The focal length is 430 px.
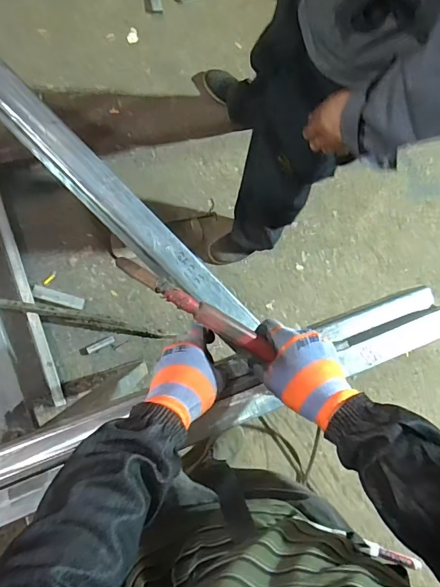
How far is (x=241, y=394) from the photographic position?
55.6cm

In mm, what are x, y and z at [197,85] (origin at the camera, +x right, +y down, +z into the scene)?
(-79, -705, 1467)

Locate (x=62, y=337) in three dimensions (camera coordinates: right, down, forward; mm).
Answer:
(-464, 129, 1240)

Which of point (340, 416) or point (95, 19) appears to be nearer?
point (340, 416)

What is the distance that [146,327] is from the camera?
131.7cm

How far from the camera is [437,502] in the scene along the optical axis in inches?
14.88

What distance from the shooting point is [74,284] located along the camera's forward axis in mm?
1276

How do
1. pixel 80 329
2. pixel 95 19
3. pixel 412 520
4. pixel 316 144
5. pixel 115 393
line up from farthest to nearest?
pixel 95 19, pixel 80 329, pixel 115 393, pixel 316 144, pixel 412 520

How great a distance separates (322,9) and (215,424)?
2.102ft

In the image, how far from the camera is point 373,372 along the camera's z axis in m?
1.49

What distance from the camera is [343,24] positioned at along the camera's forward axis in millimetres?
654

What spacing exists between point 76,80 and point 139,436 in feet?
4.29

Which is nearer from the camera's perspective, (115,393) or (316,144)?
(316,144)

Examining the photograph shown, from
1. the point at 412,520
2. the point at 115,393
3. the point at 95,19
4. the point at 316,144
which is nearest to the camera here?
the point at 412,520

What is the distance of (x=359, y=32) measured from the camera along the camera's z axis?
64.8cm

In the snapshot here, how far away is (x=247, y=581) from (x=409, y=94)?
1.917 feet

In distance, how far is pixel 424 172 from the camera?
5.480 feet

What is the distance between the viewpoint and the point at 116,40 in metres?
1.41

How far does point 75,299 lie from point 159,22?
3.234 ft

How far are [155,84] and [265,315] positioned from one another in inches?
33.65

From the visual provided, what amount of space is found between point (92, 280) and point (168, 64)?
77.6cm

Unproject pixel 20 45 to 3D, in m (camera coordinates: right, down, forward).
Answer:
(-0.615, -0.764, 1.315)

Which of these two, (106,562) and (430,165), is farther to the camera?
(430,165)
